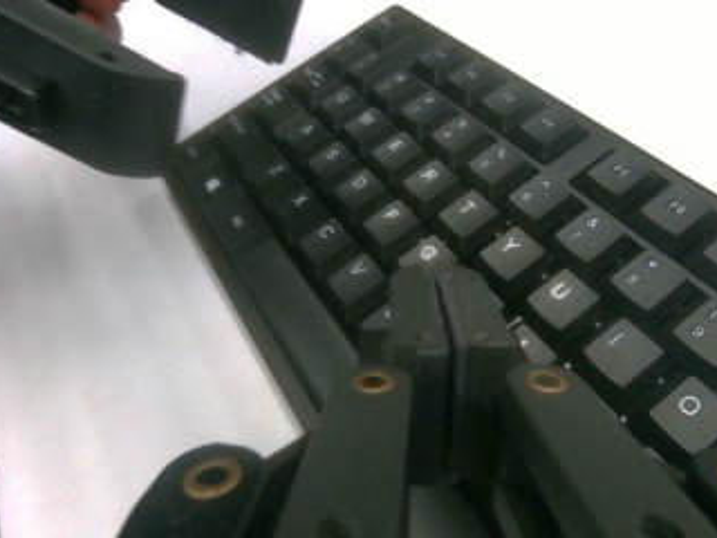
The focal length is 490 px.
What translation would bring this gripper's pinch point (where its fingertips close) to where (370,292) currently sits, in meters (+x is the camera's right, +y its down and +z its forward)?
(-0.012, 0.000, 0.029)

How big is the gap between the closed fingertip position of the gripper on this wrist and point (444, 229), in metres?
0.040

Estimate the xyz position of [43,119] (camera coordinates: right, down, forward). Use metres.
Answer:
(-0.056, -0.027, 0.090)

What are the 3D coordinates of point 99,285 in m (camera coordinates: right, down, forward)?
(-0.101, 0.007, 0.197)

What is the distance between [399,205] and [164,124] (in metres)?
0.079

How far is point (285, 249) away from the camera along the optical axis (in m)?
0.162

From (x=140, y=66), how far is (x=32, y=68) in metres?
0.018

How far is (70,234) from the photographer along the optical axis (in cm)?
21.8

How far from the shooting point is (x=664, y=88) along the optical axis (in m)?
0.179

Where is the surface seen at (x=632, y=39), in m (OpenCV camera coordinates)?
(0.116, -0.097, 0.197)

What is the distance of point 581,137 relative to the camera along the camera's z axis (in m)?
0.151

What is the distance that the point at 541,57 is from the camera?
0.672ft

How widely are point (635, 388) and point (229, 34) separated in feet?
0.476

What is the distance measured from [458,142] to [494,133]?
12mm

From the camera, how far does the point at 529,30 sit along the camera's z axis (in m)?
0.216

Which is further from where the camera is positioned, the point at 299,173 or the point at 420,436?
the point at 299,173

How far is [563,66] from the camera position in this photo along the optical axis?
199 mm

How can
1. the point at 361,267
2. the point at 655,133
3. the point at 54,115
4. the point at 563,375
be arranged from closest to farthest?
the point at 563,375, the point at 54,115, the point at 361,267, the point at 655,133

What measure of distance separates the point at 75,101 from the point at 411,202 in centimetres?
9.6

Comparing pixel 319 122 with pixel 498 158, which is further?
pixel 319 122

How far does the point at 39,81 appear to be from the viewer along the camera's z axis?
8.6 cm

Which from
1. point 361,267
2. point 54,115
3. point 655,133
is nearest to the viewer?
point 54,115

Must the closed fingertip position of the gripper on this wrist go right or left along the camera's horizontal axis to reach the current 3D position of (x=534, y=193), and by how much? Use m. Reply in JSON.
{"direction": "right", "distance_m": 0.036}

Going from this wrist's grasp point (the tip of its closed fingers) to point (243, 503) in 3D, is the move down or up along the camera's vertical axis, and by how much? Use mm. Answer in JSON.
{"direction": "down", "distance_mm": 18}

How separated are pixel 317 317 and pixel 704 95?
164mm

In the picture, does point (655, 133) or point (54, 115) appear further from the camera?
point (655, 133)

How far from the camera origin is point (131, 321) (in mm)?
183
